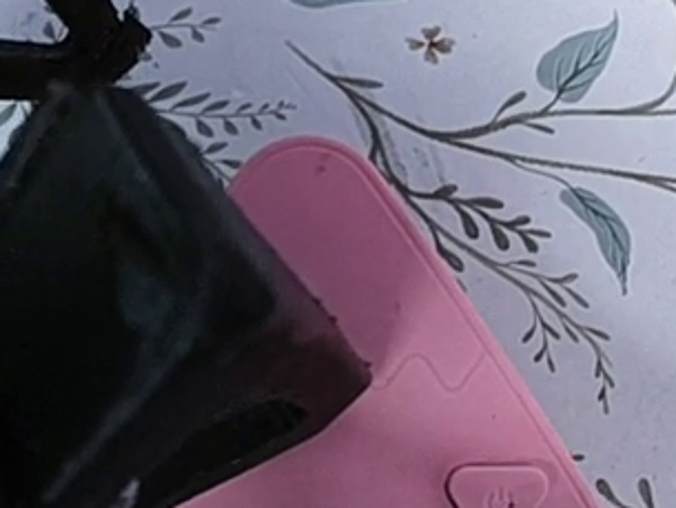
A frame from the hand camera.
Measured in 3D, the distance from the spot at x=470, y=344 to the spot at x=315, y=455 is 3.0 centimeters.
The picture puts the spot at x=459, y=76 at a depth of 18.4 centimeters.
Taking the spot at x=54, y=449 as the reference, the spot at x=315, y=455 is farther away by 7.4 centimeters.
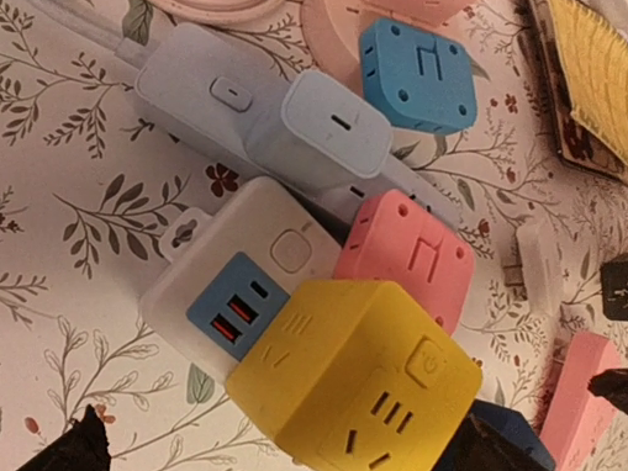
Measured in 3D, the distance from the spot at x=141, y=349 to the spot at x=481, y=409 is 14.9 centimeters.
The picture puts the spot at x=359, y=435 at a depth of 11.3 centimeters.
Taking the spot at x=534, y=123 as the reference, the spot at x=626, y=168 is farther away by 5.2 centimeters.
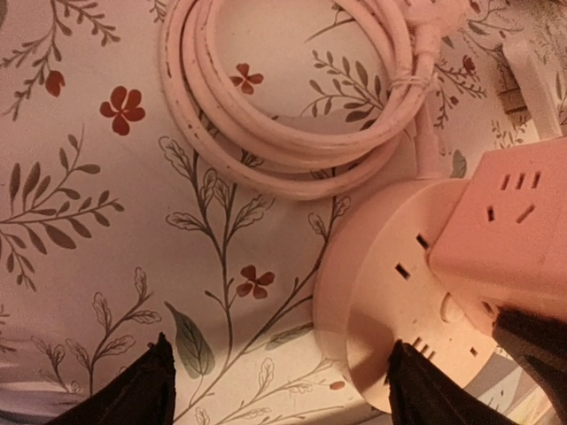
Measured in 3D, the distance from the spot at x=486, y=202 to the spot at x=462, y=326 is 5.7 centimeters.
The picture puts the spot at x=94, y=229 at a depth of 9.2 centimeters.
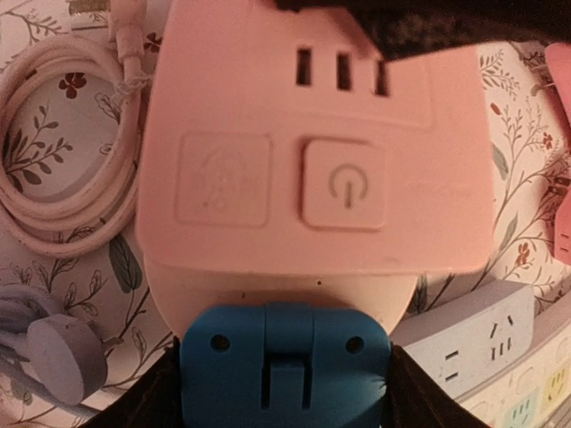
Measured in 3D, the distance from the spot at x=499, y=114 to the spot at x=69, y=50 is 25.1 centimeters.
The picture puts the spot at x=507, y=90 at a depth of 15.4 centimeters.
